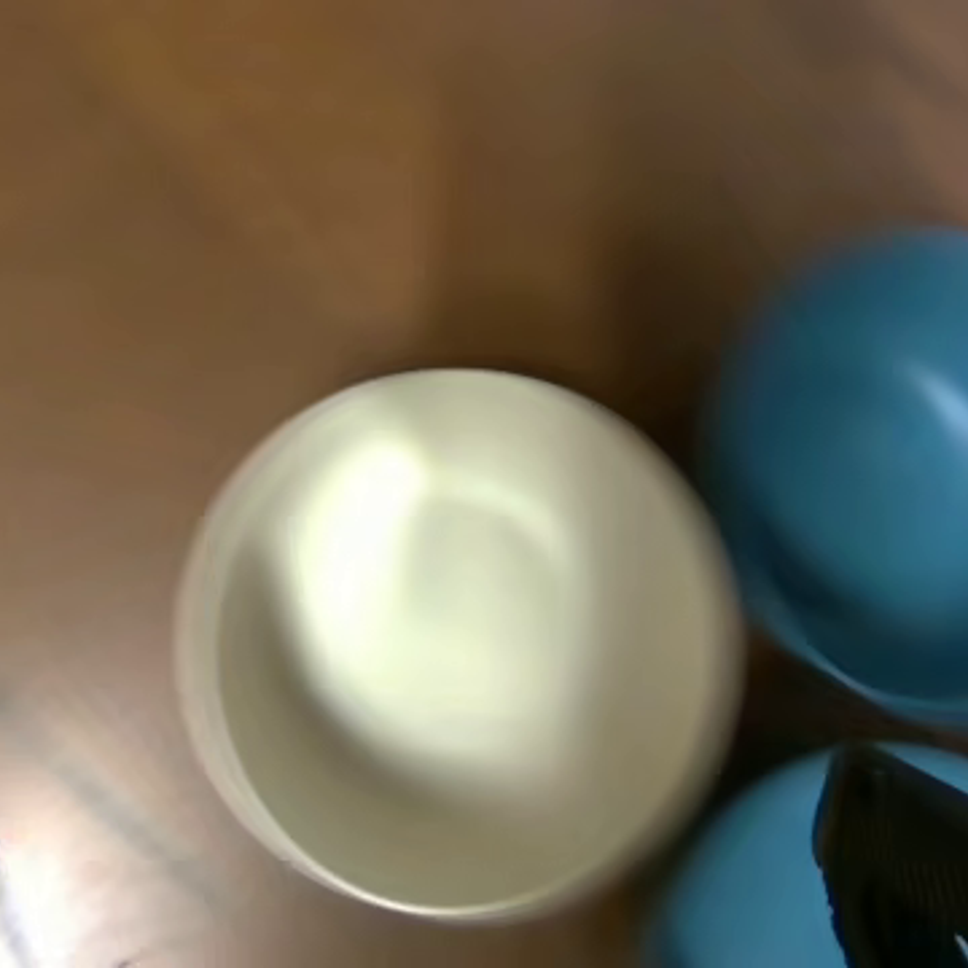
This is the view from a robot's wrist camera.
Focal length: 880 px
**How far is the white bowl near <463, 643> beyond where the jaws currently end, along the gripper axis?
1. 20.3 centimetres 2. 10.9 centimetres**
1. 20.3 centimetres

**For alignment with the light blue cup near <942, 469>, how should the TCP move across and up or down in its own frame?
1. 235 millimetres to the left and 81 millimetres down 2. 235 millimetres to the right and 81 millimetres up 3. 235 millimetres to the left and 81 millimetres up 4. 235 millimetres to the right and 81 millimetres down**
4. 235 millimetres to the right and 81 millimetres down

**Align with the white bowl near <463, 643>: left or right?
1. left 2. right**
2. right

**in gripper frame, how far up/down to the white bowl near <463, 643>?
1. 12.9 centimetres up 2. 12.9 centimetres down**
2. 12.9 centimetres down

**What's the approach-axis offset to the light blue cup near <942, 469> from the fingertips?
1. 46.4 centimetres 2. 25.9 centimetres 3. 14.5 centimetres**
2. 25.9 centimetres

